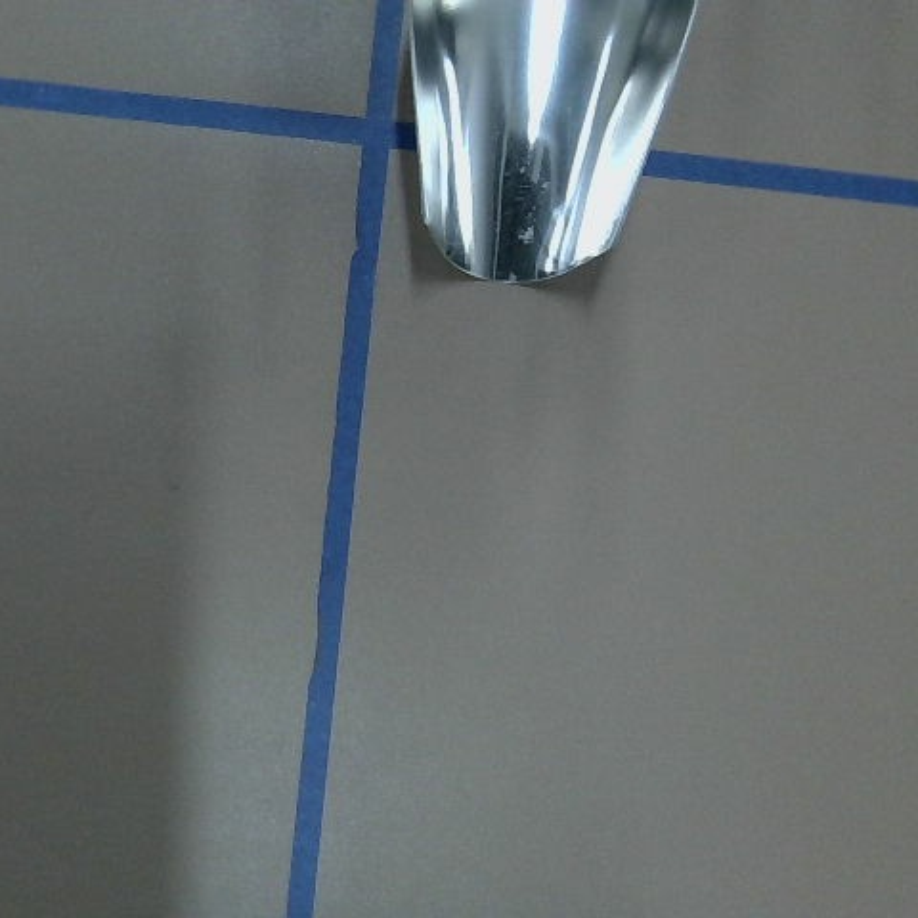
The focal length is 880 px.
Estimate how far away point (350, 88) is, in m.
0.33
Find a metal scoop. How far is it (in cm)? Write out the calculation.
Pixel: (540, 94)
Edge pixels: (419, 141), (651, 141)
Apparent span = 651 − 419 = 232 px
Physical span ≈ 7.9 cm
Distance = focal length × physical span ÷ apparent span = 880 × 7.9 ÷ 232 = 30.0 cm
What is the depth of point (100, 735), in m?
0.33
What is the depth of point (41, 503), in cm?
32.7
